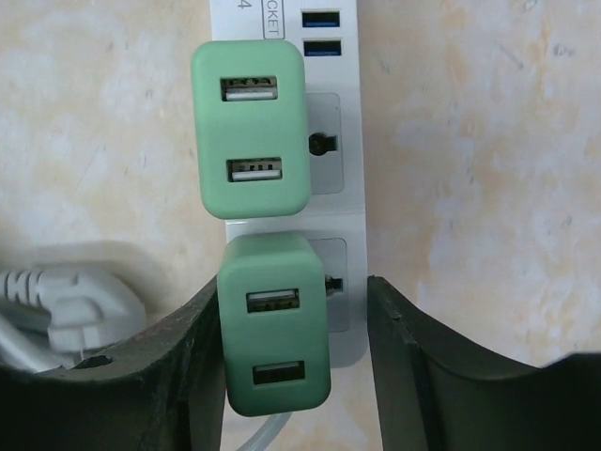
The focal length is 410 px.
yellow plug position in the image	not in this picture
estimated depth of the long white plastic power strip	5.5 in
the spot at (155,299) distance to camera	7.3 in
